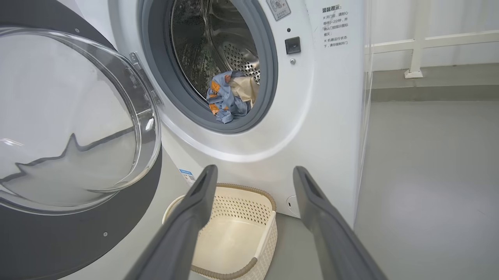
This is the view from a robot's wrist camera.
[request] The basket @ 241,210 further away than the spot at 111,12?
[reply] Yes
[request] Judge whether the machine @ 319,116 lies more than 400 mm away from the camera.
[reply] No
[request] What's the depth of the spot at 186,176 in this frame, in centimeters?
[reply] Roughly 68.3 cm
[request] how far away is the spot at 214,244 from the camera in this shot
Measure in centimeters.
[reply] Roughly 54.1 cm
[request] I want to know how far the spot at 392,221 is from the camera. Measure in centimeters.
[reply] Roughly 44.3 cm
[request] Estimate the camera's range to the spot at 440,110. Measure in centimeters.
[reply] Roughly 71.8 cm
